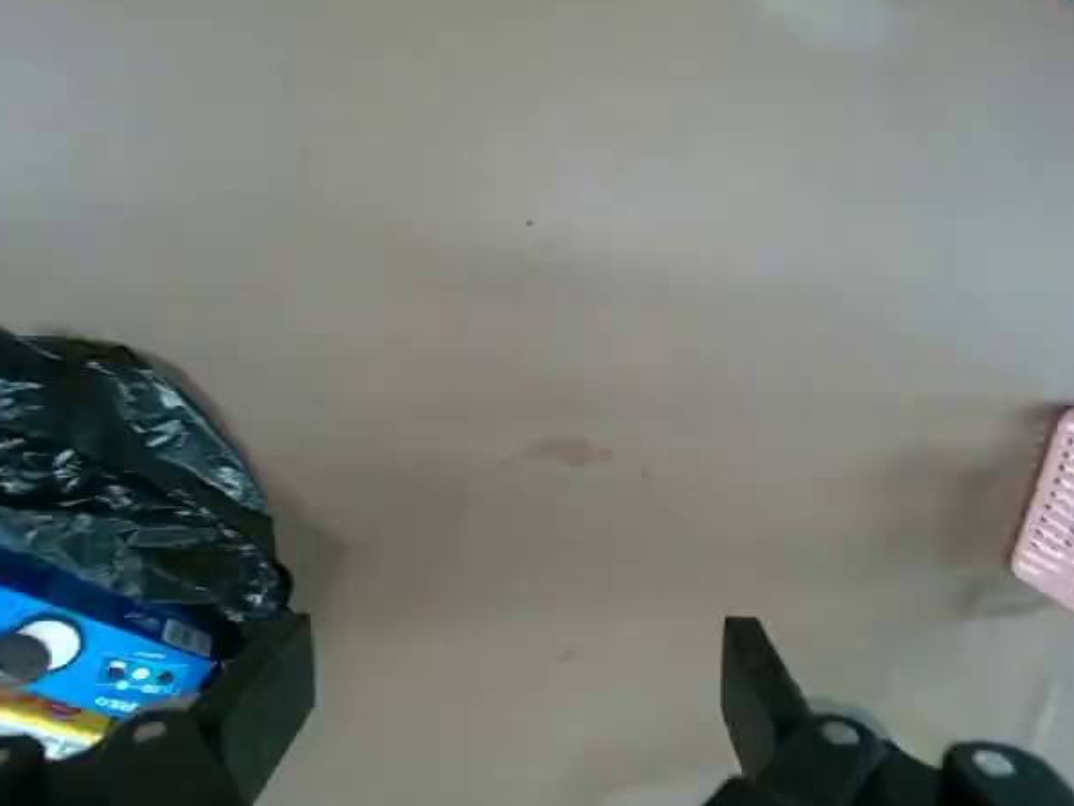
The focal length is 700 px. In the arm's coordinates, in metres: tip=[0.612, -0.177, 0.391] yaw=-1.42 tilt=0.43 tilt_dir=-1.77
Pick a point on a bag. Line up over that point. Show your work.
Bag: pixel (112, 481)
Going straight down, the gripper lands at: (343, 340)
Offset right in the image ≈ -0.142 m
Offset up in the image ≈ -0.056 m
Image right, in the arm's axes = (cos(yaw), sin(yaw)) = (cos(-1.42), sin(-1.42)) = (0.150, -0.989)
Image up, in the arm's axes = (-sin(yaw), cos(yaw)) = (0.989, 0.150)
Move = offset right · image right + offset up · image up = -0.142 · (0.150, -0.989) + (-0.056) · (0.989, 0.150) = (-0.077, 0.132) m
Goal = tip + move = (0.612, -0.177) + (-0.077, 0.132) = (0.535, -0.045) m
Length of the move = √((-0.077)² + 0.132²) = 0.153 m
Lined up before moving (within 0.02 m)? 0.153 ≥ 0.02, so no
